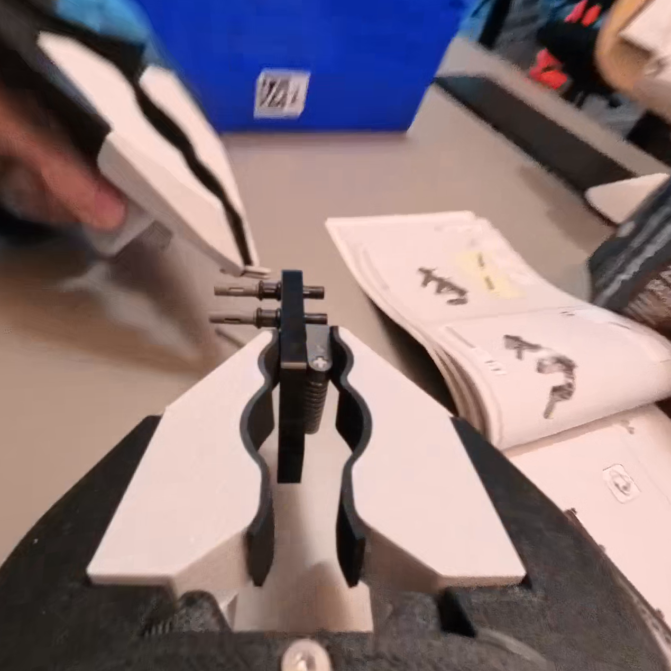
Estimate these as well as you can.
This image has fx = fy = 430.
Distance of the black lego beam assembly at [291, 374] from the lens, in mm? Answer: ~123 mm
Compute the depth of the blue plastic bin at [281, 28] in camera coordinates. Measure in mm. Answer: ~311 mm
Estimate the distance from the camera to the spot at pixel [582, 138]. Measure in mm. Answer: ~516 mm
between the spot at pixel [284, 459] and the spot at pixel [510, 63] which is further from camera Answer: the spot at pixel [510, 63]
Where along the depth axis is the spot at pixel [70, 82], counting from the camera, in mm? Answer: ~147 mm
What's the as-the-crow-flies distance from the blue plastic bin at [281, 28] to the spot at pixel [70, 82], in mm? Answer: ~212 mm
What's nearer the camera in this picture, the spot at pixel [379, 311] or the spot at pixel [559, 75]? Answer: the spot at pixel [379, 311]
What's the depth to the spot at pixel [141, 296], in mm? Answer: ~224 mm
